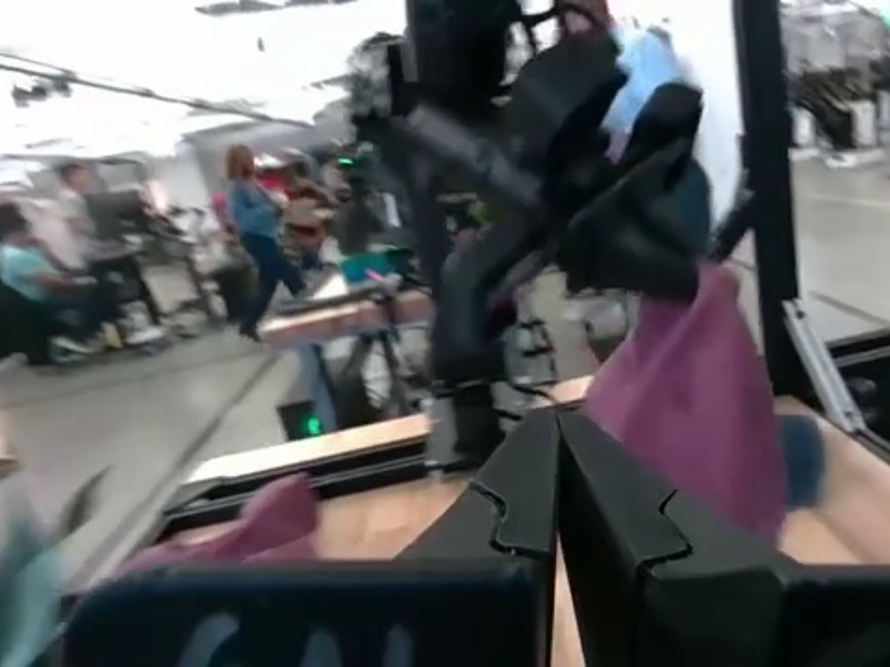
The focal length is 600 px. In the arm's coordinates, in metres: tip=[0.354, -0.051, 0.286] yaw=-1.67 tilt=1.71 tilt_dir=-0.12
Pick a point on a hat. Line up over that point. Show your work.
Hat: at (701, 401)
Spot straight below the gripper: below the image
Offset right in the image ≈ 0.065 m
Offset up in the image ≈ 0.157 m
Image right, in the arm's axes = (cos(yaw), sin(yaw)) = (cos(-1.67), sin(-1.67)) = (-0.099, -0.995)
Image up, in the arm's axes = (-sin(yaw), cos(yaw)) = (0.995, -0.099)
Move = offset right × image right + offset up × image up = 0.065 × (-0.099, -0.995) + 0.157 × (0.995, -0.099) = (0.150, -0.080) m
Target = tip + move = (0.354, -0.051) + (0.150, -0.080) = (0.504, -0.131) m
Distance to move = √(0.150² + (-0.080)²) = 0.170 m
Lined up to begin with (within 0.02 m)? 0.170 ≥ 0.02, so no
